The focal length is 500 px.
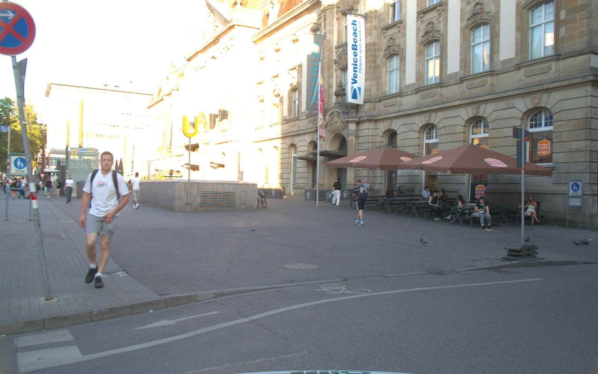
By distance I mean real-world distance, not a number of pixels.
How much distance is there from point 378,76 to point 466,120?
9160 millimetres

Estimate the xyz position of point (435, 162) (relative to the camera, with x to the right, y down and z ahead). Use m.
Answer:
(5.87, -0.89, 22.37)

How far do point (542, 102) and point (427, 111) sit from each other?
796cm

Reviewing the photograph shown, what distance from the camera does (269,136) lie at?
51328mm

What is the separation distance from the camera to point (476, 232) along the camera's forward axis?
1789 centimetres

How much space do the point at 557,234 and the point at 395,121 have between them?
16451 millimetres

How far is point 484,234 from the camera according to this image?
17.7 meters

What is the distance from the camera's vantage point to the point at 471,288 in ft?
26.7

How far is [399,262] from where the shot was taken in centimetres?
1082

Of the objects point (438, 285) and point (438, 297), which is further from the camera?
point (438, 285)

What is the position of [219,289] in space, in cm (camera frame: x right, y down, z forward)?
(-123, 146, 730)

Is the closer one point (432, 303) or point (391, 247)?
point (432, 303)

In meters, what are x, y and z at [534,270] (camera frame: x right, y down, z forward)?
(4.79, 1.70, 10.44)

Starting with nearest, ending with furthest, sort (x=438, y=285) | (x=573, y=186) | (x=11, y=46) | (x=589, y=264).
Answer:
(x=11, y=46) → (x=438, y=285) → (x=589, y=264) → (x=573, y=186)

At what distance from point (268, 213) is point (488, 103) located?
13.3 meters

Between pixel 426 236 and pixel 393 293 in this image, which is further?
pixel 426 236

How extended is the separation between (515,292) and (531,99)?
19580mm

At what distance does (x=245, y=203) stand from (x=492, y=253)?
52.6ft

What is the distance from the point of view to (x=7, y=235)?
12699 mm

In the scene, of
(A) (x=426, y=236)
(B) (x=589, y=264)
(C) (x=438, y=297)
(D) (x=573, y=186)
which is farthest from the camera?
(D) (x=573, y=186)

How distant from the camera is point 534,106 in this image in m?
24.8

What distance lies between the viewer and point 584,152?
22438 millimetres

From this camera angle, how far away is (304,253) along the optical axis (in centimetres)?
1166
